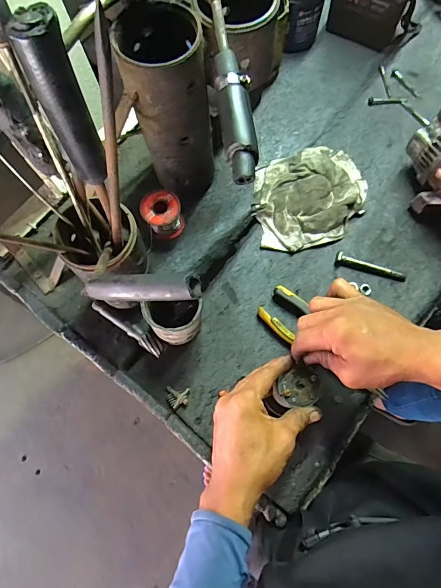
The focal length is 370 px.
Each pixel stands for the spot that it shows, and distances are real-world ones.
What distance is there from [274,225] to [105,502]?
1.158m

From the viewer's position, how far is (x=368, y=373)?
0.348 m

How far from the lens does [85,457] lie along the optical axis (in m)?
1.276

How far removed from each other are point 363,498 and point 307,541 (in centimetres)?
11.2

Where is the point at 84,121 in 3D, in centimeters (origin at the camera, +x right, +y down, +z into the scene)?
(-9.5, -12.2, 25.9)

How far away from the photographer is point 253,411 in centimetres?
36.7

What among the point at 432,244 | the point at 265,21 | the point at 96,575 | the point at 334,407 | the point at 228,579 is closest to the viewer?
the point at 228,579

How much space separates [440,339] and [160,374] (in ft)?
1.081

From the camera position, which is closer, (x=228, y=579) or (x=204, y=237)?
(x=228, y=579)

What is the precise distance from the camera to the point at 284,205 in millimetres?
547

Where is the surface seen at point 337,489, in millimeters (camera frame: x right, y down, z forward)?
(142, 237, 451)

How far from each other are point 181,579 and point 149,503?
3.534 feet

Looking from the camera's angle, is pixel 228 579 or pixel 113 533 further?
pixel 113 533

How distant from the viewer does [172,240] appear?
552mm

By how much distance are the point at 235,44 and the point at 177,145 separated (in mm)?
129

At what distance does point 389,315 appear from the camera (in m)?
0.368

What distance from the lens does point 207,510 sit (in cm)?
34.5

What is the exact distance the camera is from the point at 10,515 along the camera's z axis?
127.6 centimetres

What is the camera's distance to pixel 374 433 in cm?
125.0

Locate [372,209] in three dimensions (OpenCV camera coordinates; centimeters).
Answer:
(23.4, -13.0, 56.6)

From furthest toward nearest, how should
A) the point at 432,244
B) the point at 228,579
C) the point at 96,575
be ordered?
the point at 96,575, the point at 432,244, the point at 228,579

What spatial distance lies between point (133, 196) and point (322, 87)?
364 millimetres

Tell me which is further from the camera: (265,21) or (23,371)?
(23,371)
